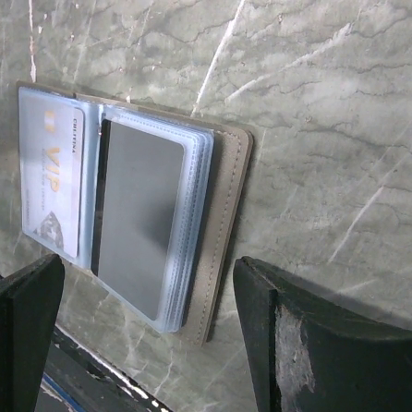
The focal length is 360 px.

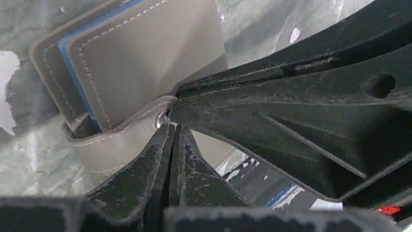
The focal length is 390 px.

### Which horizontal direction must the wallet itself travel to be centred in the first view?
Right.

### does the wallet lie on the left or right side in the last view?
Left.

